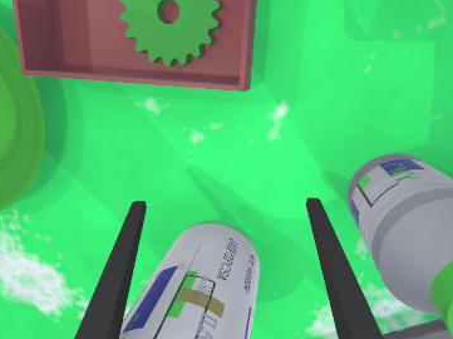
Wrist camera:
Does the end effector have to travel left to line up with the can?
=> Yes
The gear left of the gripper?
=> Yes
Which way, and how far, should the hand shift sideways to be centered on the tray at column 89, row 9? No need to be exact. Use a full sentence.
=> With respect to the gripper tips, the lateral displacement of the tray is 3 inches left.
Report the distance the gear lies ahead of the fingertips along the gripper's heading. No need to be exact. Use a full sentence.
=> Ignoring sideways offset, the gear is ahead of the fingertips along the gripper's pointing direction by 3 inches.
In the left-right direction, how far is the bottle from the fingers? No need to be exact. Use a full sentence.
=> The left/right displacement of the bottle relative to the tool tip is 3 inches right.
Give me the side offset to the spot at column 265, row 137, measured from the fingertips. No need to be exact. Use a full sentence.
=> The off-center distance of the spot at column 265, row 137 from the gripper centerline is 1 inch right.
